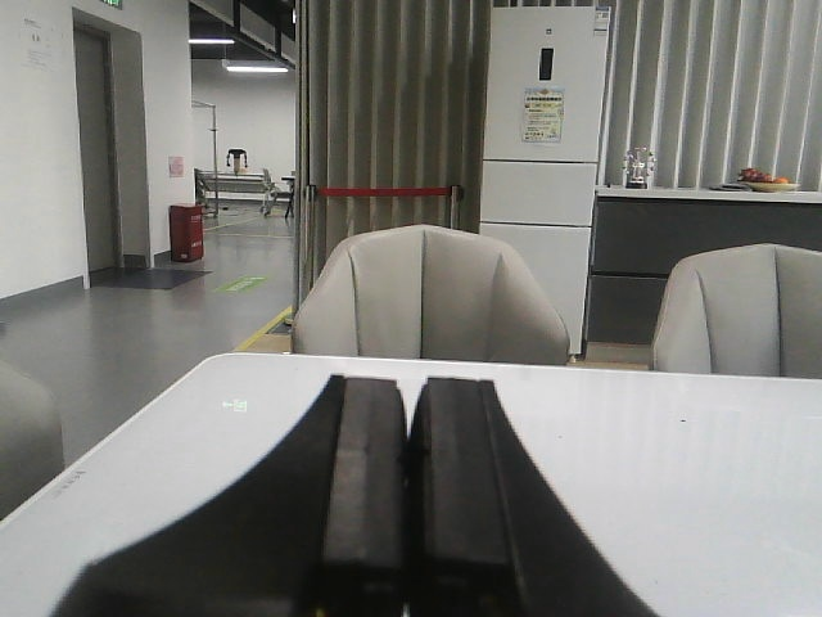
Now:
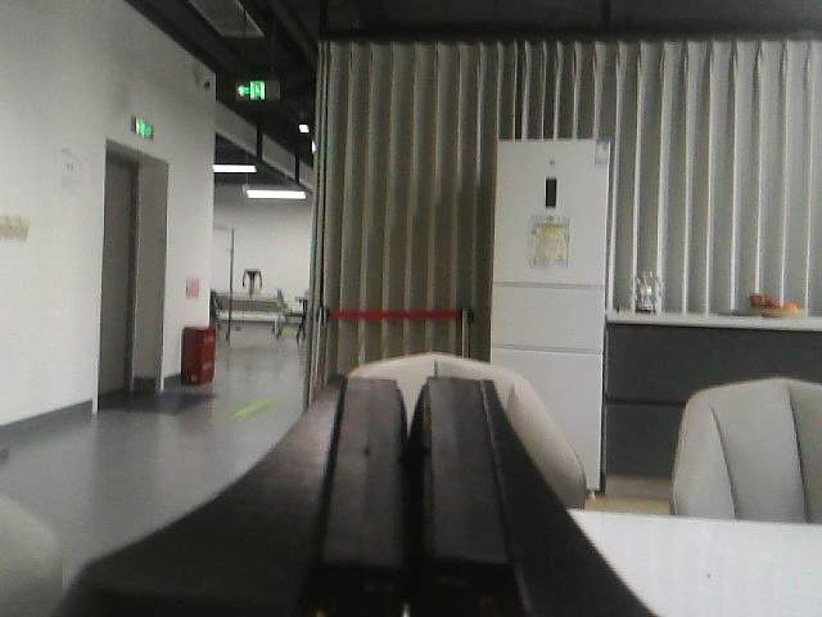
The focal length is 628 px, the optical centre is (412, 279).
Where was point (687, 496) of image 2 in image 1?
[667, 356]
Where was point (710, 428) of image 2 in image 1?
[693, 292]
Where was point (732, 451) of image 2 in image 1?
[713, 313]
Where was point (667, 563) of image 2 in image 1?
[643, 410]
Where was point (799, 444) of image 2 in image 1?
[779, 306]
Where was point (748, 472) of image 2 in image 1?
[726, 333]
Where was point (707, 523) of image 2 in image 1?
[683, 377]
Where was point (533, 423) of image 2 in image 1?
[520, 289]
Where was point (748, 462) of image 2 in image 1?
[727, 323]
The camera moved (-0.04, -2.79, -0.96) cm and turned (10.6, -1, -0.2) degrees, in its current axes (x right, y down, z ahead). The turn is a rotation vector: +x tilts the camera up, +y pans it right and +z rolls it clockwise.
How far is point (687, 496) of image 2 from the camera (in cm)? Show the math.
In image 1: (667, 356)
Lens distortion: small
Corrected for the turn = (667, 356) rotated by (-10.6, 1, 0.2) degrees = (690, 480)
Shift in y = 480 − 496 = -16 px
Pixels from centre = 480 − 279 = 201 px
Depth = (focal length × move down − pixels from centre × move ahead) ÷ shift = (628 × (-2.79) − 201 × (-0.96)) ÷ (-16) = (-1752.12 − (-192.96)) ÷ (-16) = -1559.16 ÷ (-16) = 97.4 cm
